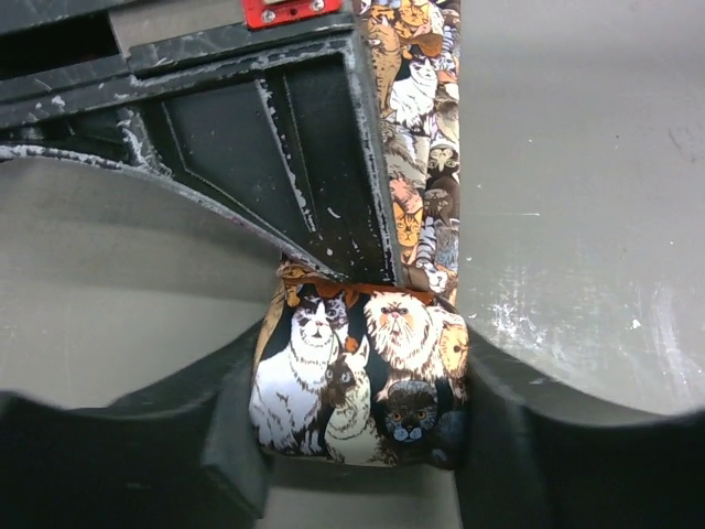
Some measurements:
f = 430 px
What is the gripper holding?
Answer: It is holding a piece of material printed with cats.
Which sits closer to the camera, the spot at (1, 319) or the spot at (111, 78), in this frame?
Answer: the spot at (111, 78)
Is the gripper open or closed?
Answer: Partly closed, around something
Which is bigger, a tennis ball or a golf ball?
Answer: A tennis ball
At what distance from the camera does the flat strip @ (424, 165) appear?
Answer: ~13.1cm
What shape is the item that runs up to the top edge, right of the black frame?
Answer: A long, narrow strip
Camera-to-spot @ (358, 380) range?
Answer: ~10.2cm
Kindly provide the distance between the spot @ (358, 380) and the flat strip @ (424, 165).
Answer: ~6.8cm
